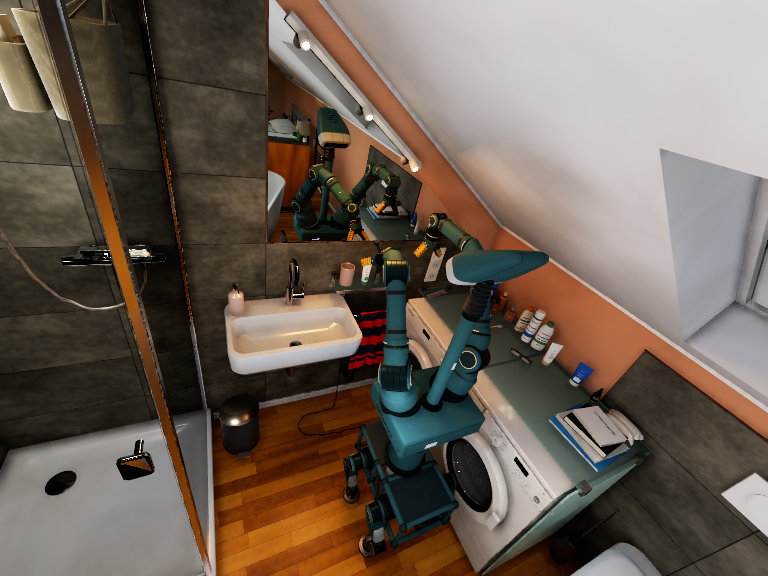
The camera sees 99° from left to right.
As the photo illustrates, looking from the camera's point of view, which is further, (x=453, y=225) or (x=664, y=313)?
(x=453, y=225)

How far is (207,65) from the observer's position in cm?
108.2

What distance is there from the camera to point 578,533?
5.854 feet

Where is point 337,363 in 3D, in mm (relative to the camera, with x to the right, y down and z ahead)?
(-316, 513, 2245)

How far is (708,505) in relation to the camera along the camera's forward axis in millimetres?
1278

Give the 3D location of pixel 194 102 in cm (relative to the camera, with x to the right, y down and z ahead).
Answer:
(-64.4, -63.1, 112.4)

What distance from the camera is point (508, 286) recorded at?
2100 millimetres

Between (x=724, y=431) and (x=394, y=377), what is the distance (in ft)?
4.075

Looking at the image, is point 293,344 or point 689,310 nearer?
point 689,310

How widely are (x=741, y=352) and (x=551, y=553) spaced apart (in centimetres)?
144.4

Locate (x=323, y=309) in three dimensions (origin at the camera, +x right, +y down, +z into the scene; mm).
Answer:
(-318, 113, 1739)

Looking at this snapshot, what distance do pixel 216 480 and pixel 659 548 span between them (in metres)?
2.137

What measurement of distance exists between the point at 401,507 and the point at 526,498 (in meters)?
0.513

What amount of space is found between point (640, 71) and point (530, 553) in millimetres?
2262

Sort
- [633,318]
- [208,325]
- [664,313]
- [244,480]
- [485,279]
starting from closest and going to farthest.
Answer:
1. [485,279]
2. [664,313]
3. [633,318]
4. [208,325]
5. [244,480]

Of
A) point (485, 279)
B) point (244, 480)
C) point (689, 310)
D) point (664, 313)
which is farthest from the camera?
point (244, 480)

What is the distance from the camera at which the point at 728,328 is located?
116.7 centimetres

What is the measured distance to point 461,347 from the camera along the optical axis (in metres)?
1.124

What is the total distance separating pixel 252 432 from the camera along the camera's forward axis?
1.871 meters

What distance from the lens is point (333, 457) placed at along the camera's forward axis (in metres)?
2.016

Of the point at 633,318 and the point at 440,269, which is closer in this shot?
the point at 633,318

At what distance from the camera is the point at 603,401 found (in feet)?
5.279

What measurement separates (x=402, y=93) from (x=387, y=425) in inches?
51.83
